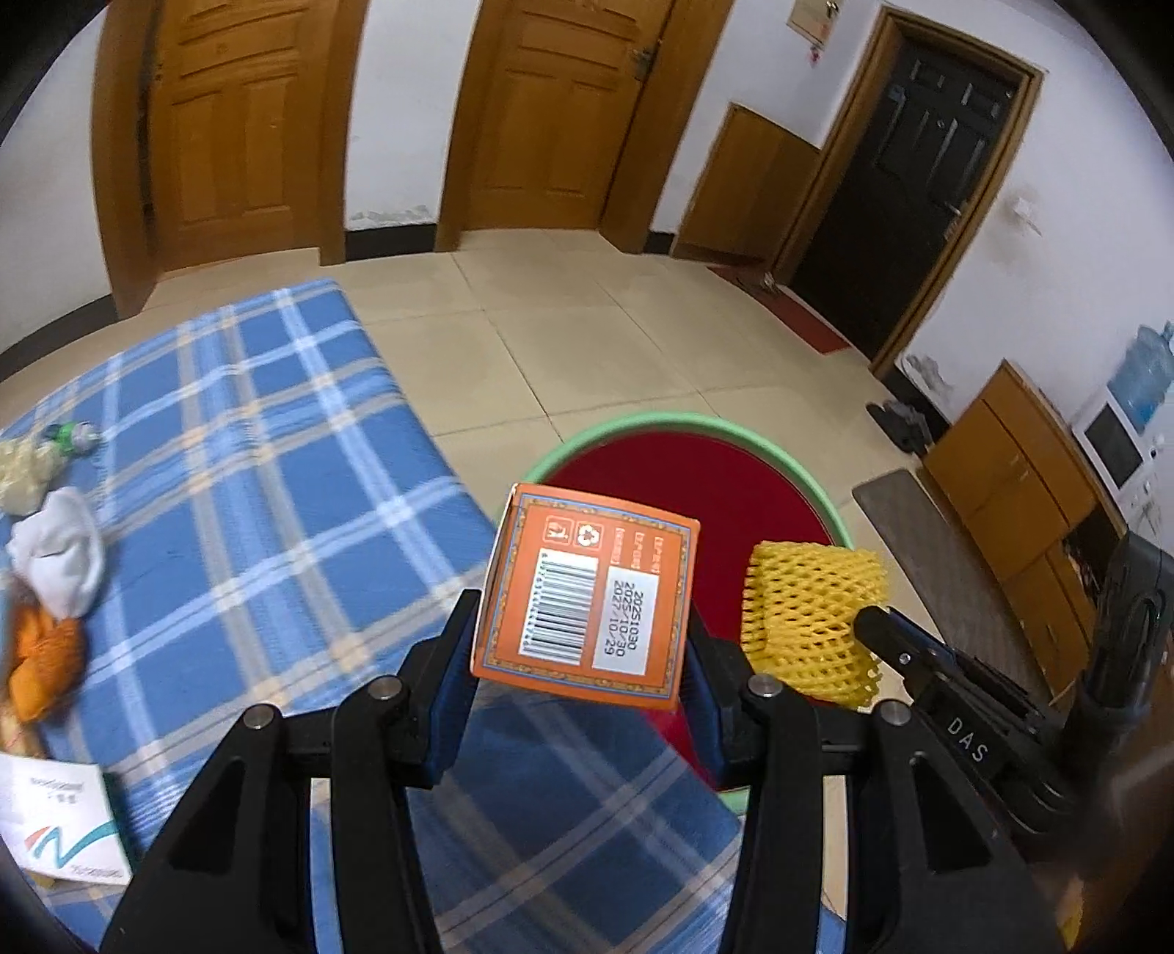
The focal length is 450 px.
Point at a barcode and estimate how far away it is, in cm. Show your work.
Location: (564, 577)
Opposite edges: (549, 660), (571, 553)
Span in pixels = sqrt((571 - 549)**2 + (660 - 553)**2) = 109 px
True span ~ 2.3 cm
Distance from the camera = focal length * true span / span in pixels = 450 * 2.3 / 109 = 9.5 cm
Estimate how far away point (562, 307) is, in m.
1.425
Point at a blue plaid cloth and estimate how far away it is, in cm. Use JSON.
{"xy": [287, 525], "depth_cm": 16.5}
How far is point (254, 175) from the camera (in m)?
1.036
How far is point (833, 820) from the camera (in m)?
0.557
